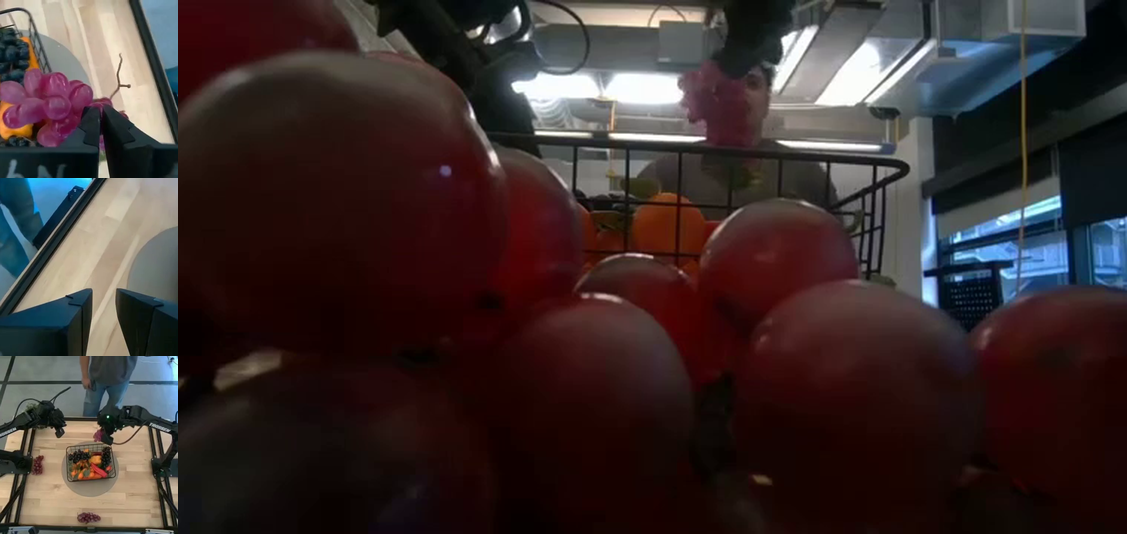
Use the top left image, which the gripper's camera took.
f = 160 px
Input: Which is closest to the camera between the spot at (159,132) and the spot at (166,20)? Use a full sentence.
Output: Of the spot at (166,20) and the spot at (159,132), the one nearer the lens is the spot at (159,132).
Input: How far does the spot at (164,23) lie from the point of view of this shot, in inches? A rough figure will do. Use a full sentence.
Output: In this image, the depth of the spot at (164,23) is roughly 56in.
Input: delta depth the spot at (163,71) vs the spot at (17,134), in inches? A rough figure will do. Use a full sentence.
Output: Compared with the spot at (17,134), the spot at (163,71) is farther from the lens by 7in.
Input: What's the camera's distance to the spot at (157,122), in inches? A rough figure will do. Use a full sentence.
Output: The z-distance from the camera to the spot at (157,122) is 16in.
Input: What is the distance between the camera and the spot at (55,40), in inches? A rough figure will do. Tell me briefly.
Output: The depth of the spot at (55,40) is 16in.
